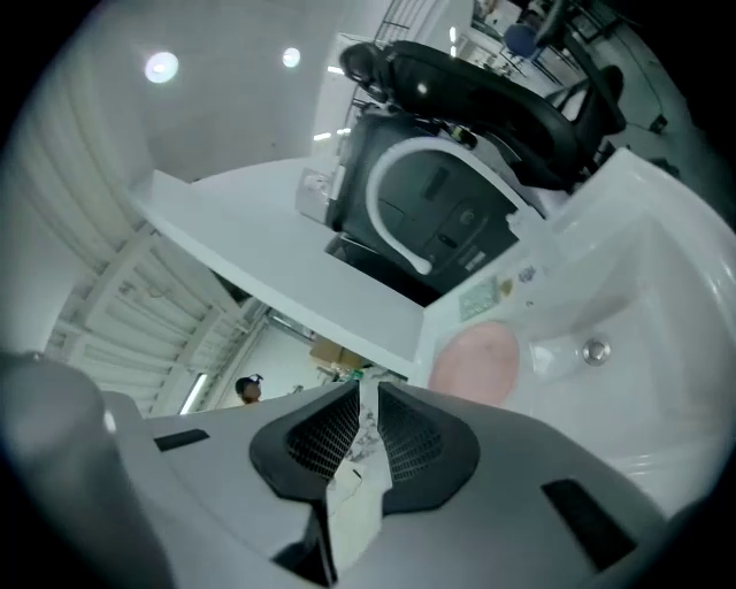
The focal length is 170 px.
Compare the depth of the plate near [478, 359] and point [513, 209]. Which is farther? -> point [513, 209]
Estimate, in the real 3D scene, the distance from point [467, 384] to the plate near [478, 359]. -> 6.0 cm
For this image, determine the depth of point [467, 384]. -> 32.1 cm
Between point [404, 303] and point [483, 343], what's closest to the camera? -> point [483, 343]
